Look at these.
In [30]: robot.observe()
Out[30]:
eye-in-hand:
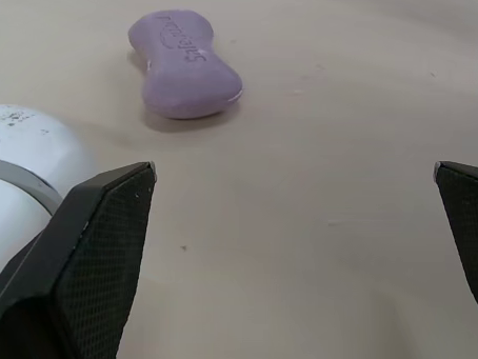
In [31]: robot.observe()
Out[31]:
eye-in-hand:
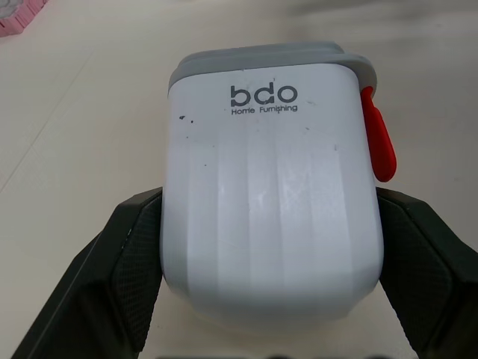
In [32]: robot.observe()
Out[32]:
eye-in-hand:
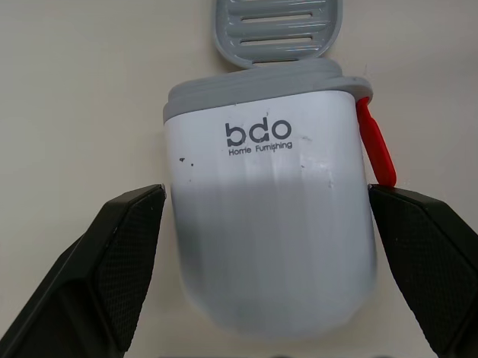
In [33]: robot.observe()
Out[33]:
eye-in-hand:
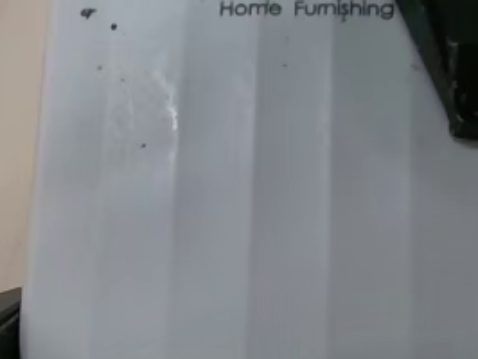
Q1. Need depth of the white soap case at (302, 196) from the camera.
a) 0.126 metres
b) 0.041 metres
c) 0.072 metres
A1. c) 0.072 metres

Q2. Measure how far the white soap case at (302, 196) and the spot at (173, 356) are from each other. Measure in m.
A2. 0.020 metres

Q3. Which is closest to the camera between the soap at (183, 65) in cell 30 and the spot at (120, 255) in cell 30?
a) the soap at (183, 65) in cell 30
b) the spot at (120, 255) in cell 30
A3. b) the spot at (120, 255) in cell 30

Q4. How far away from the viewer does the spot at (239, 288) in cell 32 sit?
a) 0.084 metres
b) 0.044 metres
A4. a) 0.084 metres

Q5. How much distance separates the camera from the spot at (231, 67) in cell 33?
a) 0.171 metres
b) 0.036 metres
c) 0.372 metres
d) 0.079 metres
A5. d) 0.079 metres

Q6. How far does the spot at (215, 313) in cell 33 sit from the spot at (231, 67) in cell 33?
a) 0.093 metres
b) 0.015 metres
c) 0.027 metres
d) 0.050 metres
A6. c) 0.027 metres

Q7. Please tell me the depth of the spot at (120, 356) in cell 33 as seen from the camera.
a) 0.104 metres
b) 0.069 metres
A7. b) 0.069 metres

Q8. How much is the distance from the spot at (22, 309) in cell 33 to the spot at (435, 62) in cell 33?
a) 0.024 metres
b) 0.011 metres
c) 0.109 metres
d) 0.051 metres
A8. d) 0.051 metres

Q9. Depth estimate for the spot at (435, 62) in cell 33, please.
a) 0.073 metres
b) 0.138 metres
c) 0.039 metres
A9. a) 0.073 metres

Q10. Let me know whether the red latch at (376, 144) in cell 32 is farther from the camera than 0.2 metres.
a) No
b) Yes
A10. a) No

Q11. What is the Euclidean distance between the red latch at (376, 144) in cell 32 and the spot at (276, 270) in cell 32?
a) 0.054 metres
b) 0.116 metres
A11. a) 0.054 metres

